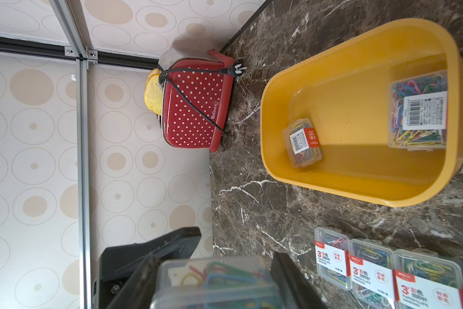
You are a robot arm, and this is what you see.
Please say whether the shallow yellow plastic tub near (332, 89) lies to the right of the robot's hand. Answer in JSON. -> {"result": true}
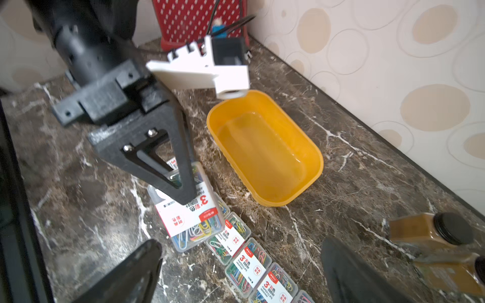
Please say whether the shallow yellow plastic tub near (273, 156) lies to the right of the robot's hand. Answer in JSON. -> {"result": true}
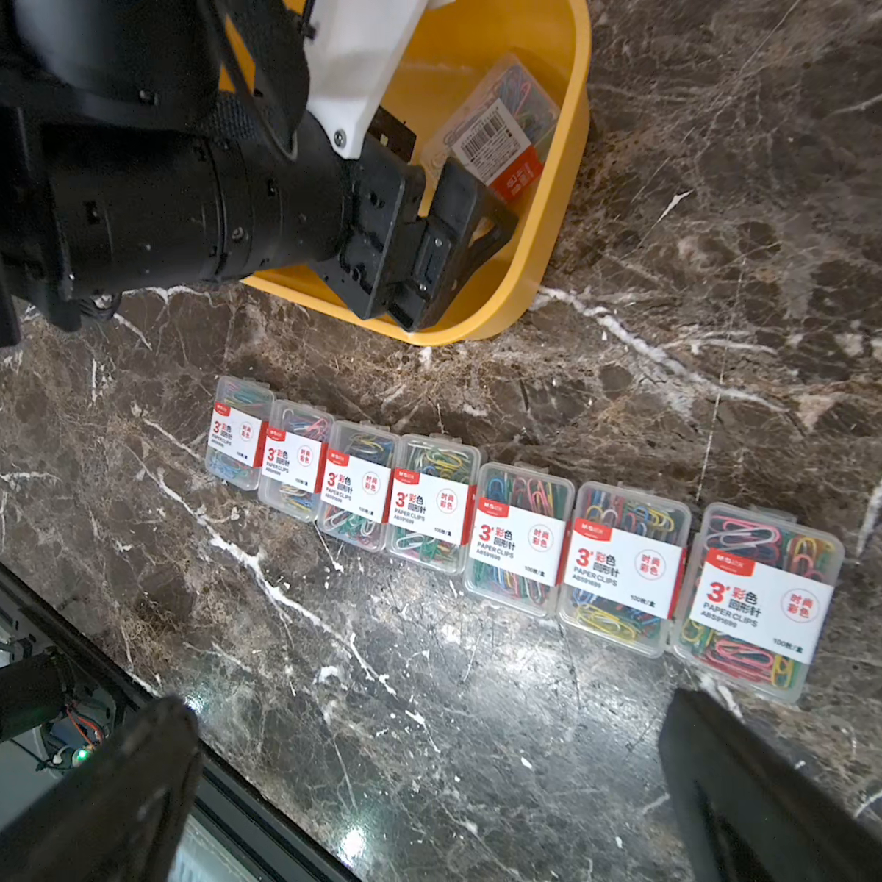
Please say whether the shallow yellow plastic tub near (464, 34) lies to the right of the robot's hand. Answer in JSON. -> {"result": true}
